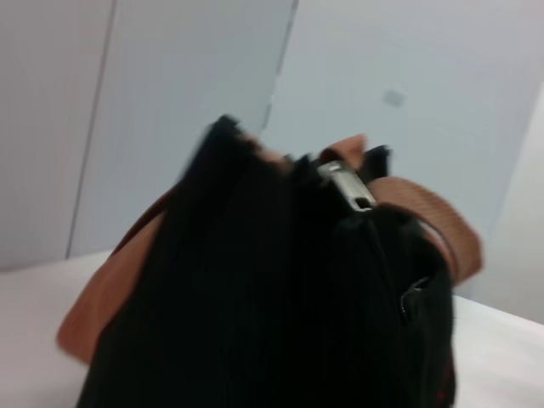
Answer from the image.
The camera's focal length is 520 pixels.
Point <532, 232> lies at roughly 1.6 m from the camera.
As for point <507, 218> and point <37, 75>, the farther away is point <507, 218>.
Measured in 3D, the distance from point <466, 308> to point <535, 236> is 1.1 m.
